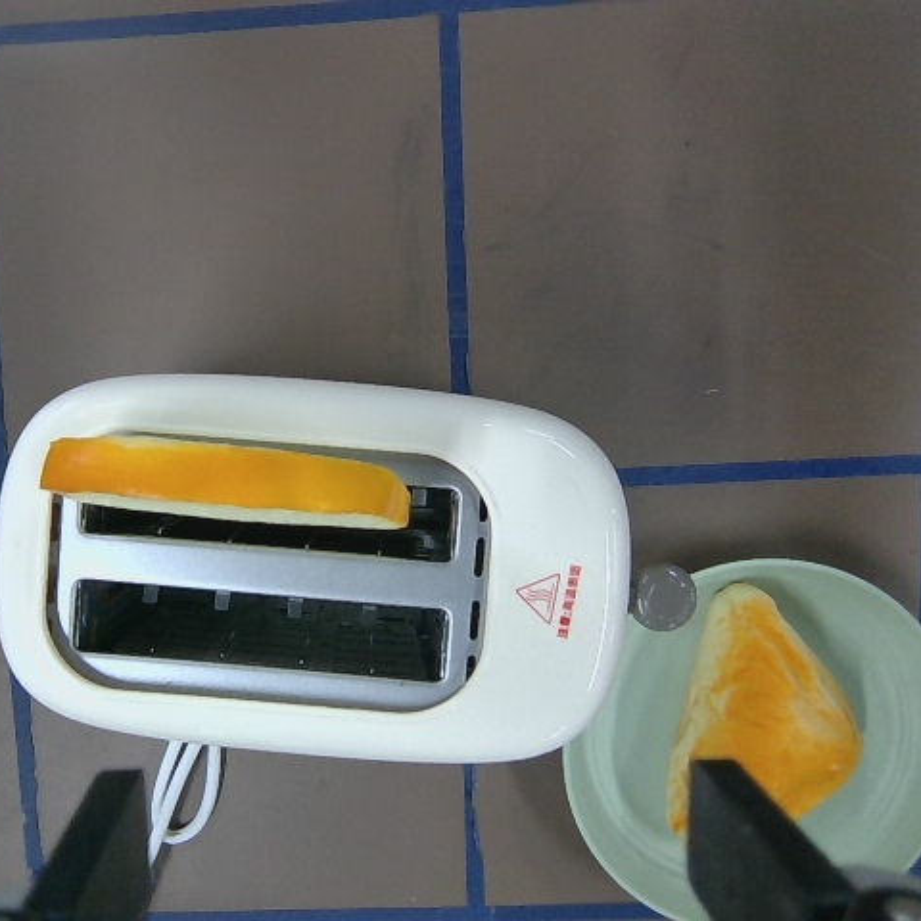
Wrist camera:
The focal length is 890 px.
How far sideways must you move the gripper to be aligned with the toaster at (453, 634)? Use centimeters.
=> Right by 2.5cm
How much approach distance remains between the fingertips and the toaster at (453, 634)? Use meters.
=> About 0.149m
